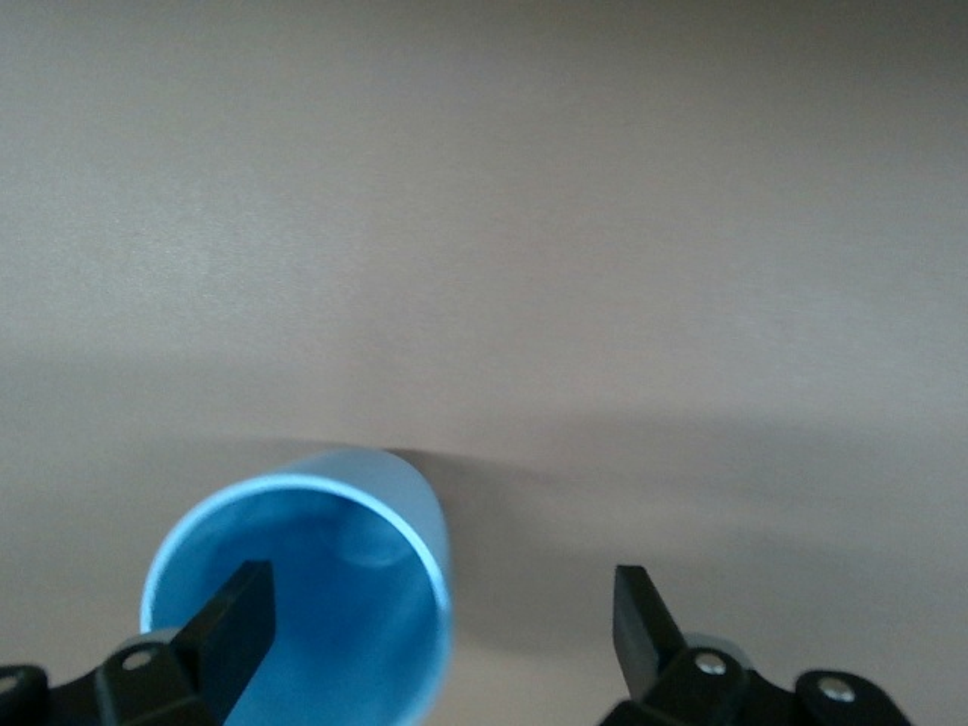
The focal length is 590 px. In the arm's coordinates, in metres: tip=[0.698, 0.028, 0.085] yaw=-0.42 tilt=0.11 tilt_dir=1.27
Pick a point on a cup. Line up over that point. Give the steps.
Cup: at (304, 604)
Where the gripper would land: (449, 578)
Offset right in the picture ≈ -0.058 m
Offset up in the picture ≈ -0.028 m
Picture right, in the arm's axes = (cos(yaw), sin(yaw)) = (cos(-0.42), sin(-0.42)) = (0.913, -0.408)
Picture up, in the arm's axes = (-sin(yaw), cos(yaw)) = (0.408, 0.913)
Move = offset right * picture right + offset up * picture up = -0.058 * (0.913, -0.408) + (-0.028) * (0.408, 0.913) = (-0.064, -0.002) m
New position = tip + move = (0.698, 0.028) + (-0.064, -0.002) = (0.634, 0.026) m
Distance to move = sqrt((-0.064)^2 + (-0.002)^2) = 0.064 m
Already lined up (within 0.02 m)? 0.064 >= 0.02, so no
